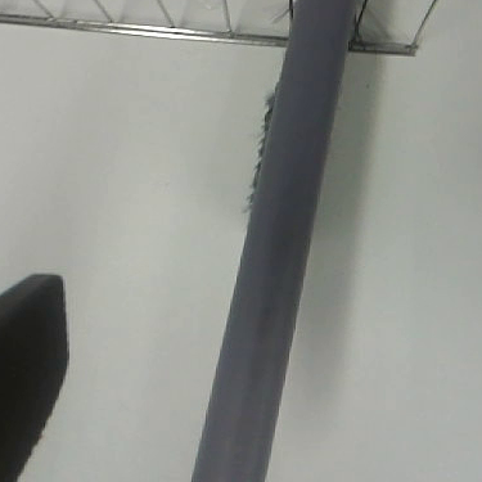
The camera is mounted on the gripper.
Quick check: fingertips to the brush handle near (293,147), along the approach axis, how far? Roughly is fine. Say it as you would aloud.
One hundred sixty millimetres

